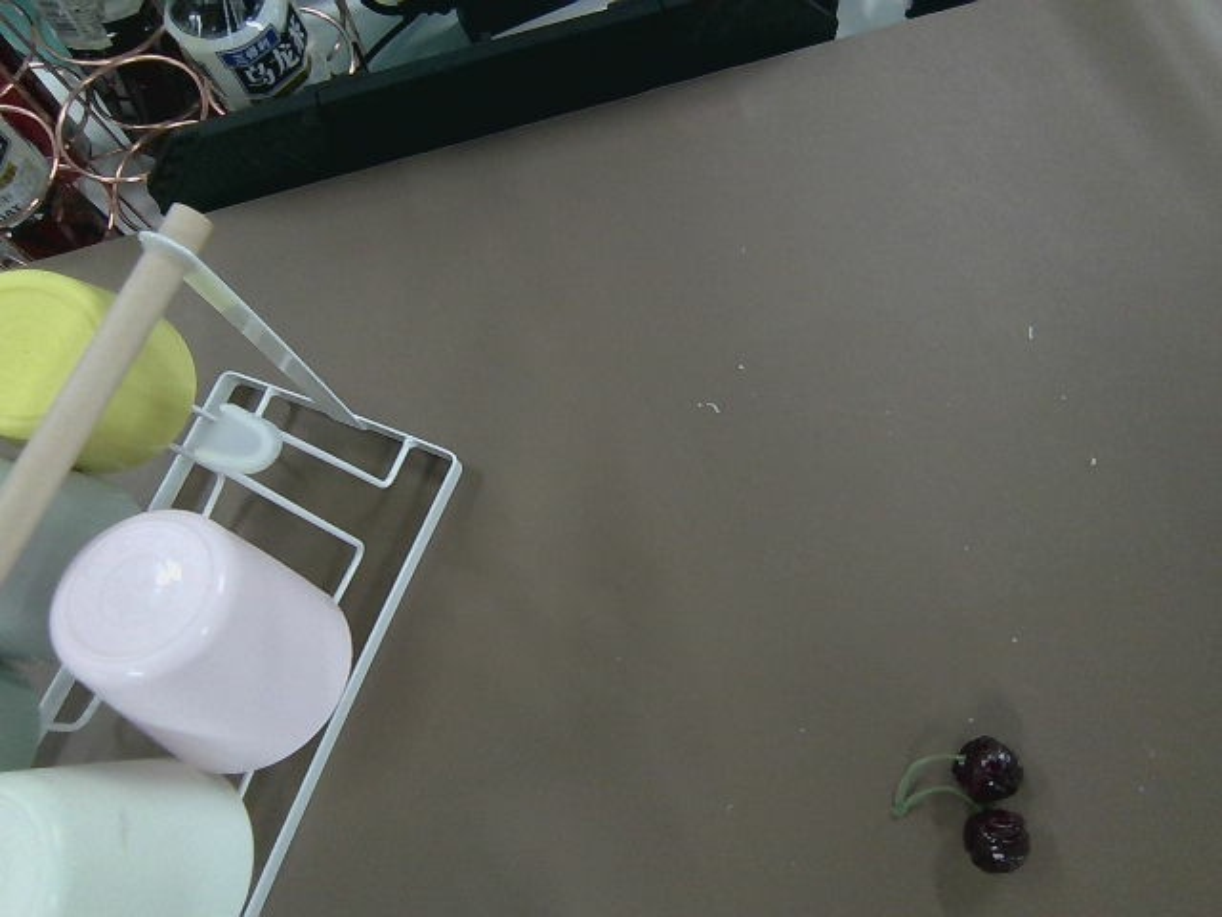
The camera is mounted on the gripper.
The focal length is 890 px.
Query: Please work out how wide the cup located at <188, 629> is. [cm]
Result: 6.3 centimetres.
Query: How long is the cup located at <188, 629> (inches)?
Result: 3.9 inches.
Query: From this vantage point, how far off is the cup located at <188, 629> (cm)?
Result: 25.6 centimetres.
